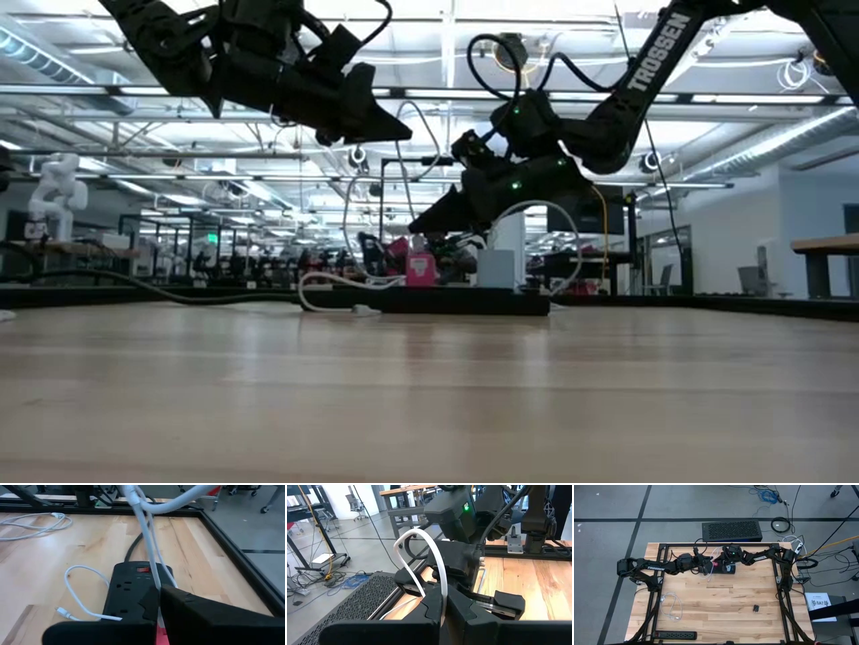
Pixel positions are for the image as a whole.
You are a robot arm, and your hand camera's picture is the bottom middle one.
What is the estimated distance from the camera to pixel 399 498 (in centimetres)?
251.7

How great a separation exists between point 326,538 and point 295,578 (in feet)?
2.440

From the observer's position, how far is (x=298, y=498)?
2.030 meters

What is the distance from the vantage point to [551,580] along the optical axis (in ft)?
1.300

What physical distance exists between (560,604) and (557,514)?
58.4 centimetres

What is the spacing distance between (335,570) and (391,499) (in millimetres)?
1489

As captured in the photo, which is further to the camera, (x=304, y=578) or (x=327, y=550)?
(x=327, y=550)

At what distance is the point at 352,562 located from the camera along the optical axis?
99.11 inches

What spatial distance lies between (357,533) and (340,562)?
1826 mm

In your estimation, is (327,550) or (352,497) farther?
(352,497)

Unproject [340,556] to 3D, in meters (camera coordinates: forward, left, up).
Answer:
(2.508, 1.585, 0.167)

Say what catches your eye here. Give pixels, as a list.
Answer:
- white cable (439, 562)

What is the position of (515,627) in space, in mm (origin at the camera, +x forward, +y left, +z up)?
(34, -20, -15)

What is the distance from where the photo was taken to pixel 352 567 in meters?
2.358

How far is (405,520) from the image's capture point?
2.718 meters

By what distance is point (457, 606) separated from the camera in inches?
2.80

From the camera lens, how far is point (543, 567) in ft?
1.479

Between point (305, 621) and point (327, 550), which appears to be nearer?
point (305, 621)
